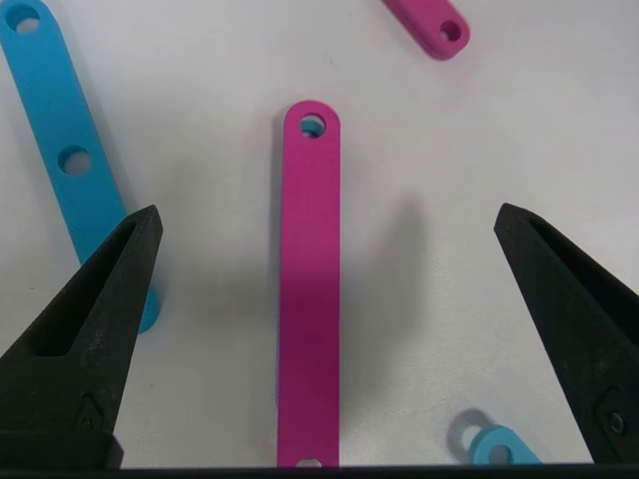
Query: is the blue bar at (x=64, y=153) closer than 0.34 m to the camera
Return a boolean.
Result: True
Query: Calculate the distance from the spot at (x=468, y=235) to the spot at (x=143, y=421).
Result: 0.134 m.
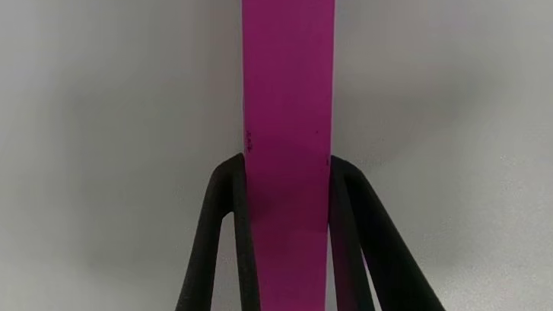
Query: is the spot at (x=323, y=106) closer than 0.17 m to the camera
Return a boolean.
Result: True
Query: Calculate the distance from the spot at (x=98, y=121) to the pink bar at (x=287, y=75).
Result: 0.055 m.
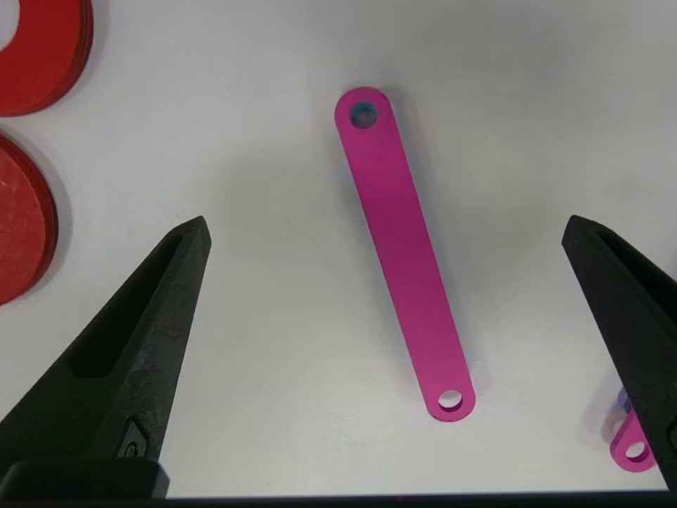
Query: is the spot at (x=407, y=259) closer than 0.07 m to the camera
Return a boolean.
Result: False
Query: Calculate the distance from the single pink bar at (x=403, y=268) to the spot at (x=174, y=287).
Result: 0.089 m.
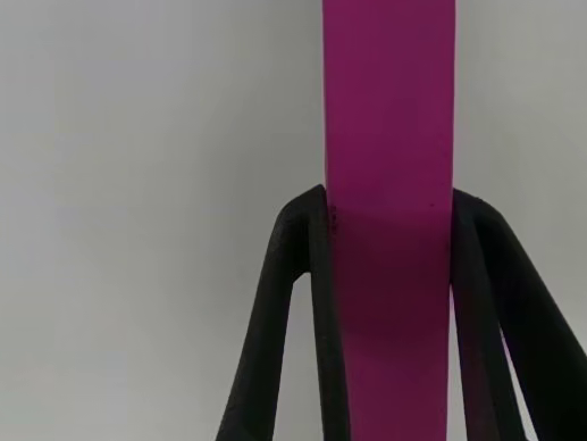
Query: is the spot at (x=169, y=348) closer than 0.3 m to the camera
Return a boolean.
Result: True
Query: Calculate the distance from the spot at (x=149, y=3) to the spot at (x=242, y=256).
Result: 0.086 m.
